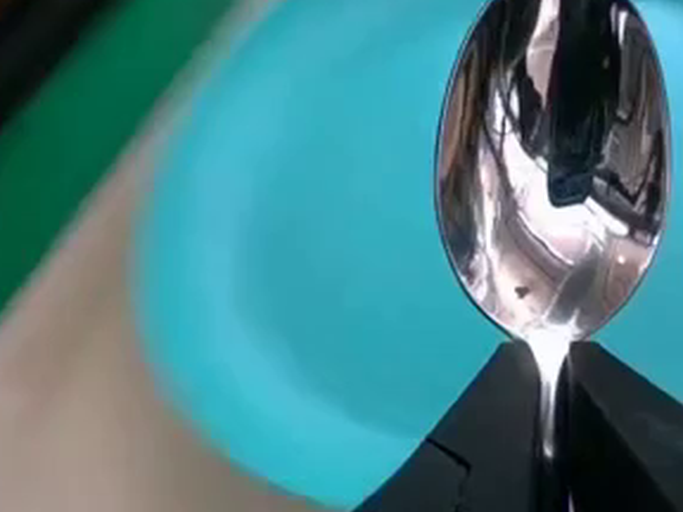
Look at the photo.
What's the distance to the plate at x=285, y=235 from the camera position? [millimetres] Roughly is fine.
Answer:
roughly 271 millimetres
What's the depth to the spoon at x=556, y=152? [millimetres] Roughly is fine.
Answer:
roughly 107 millimetres
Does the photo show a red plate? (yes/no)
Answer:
no
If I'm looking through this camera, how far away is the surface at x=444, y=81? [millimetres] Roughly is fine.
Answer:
roughly 275 millimetres
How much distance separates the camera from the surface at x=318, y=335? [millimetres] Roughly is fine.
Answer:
roughly 244 millimetres
